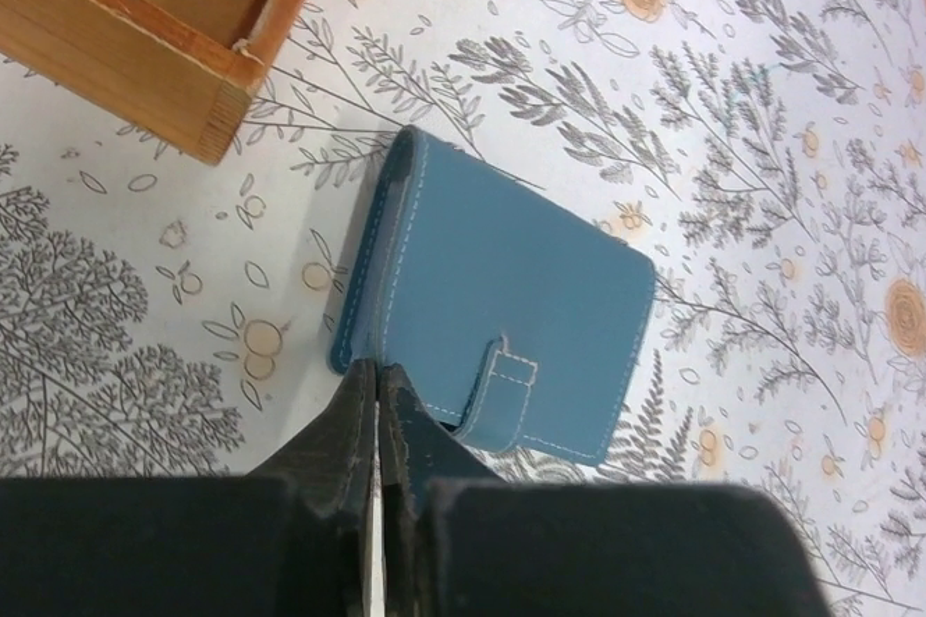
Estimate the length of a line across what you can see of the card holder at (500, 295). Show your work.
Actual span: about 9.5 cm
Edge pixels: (360, 242), (627, 384)
Span in the image = sqrt((627 - 360)^2 + (384 - 242)^2) = 302 px
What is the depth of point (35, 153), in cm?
14.9
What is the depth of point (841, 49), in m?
0.31
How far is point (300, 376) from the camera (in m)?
0.17
